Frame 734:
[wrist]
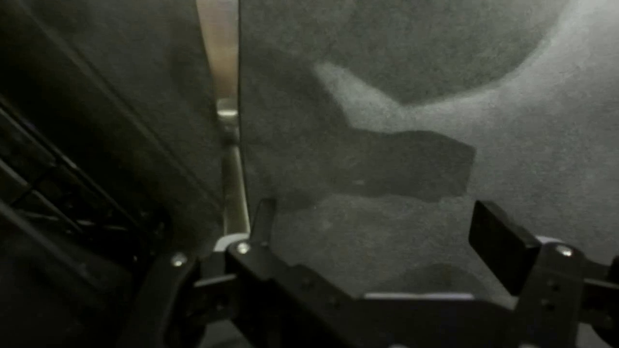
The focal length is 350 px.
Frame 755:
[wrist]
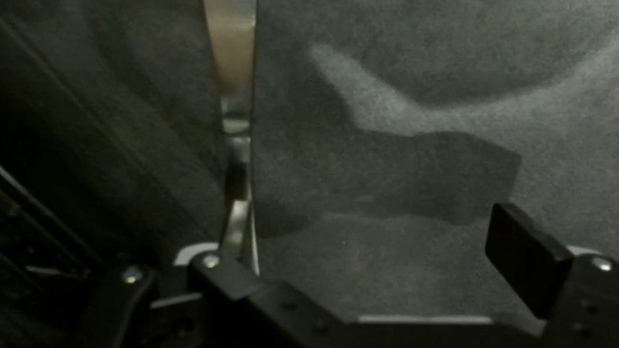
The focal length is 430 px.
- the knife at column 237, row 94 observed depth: 6.1 inches
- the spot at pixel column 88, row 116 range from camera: 6.2 inches
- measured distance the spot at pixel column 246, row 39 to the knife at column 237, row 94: 0.8 inches
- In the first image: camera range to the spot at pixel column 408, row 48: 6.2 inches
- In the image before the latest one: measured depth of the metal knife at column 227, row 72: 6.5 inches
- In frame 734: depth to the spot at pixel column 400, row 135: 6.9 inches
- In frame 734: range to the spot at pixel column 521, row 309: 3.3 inches
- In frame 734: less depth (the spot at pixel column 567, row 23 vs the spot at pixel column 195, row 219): the spot at pixel column 567, row 23
